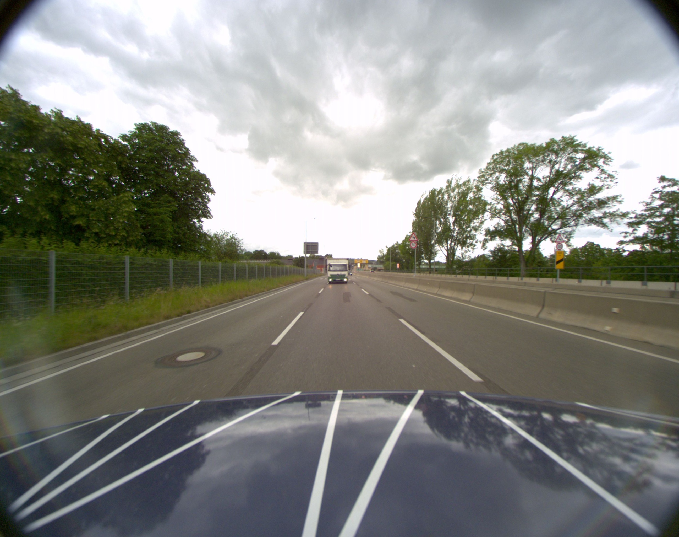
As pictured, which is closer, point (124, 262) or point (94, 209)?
point (124, 262)

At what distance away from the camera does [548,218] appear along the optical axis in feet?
102

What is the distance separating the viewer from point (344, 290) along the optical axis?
18.4m

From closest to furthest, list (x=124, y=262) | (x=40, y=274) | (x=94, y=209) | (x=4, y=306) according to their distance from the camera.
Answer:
(x=4, y=306) → (x=40, y=274) → (x=124, y=262) → (x=94, y=209)

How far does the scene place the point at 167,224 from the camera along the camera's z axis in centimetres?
1852

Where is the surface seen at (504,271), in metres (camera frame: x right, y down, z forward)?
(26.04, 0.04, 37.90)

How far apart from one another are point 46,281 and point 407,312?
40.9 feet

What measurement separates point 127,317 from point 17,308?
3.47 metres

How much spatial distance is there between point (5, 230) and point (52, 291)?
11027mm

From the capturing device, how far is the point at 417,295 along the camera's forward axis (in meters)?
14.1

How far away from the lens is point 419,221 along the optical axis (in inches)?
1992

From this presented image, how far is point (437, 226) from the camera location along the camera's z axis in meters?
55.4

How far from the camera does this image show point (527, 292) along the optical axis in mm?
7550

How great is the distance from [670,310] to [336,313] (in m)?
7.97

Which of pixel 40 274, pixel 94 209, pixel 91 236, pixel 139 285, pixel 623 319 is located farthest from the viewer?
pixel 94 209

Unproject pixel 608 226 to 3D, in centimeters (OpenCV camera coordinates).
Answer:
(2869, -477, 2553)

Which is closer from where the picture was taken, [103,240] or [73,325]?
[73,325]

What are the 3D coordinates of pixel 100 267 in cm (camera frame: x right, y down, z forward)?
(-981, -16, 976)

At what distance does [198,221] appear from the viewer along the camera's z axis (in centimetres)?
2228

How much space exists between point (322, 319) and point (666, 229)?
26235mm

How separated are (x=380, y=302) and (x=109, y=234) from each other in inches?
676

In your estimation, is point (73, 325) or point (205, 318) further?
point (205, 318)

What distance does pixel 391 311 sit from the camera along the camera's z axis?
9.14 metres
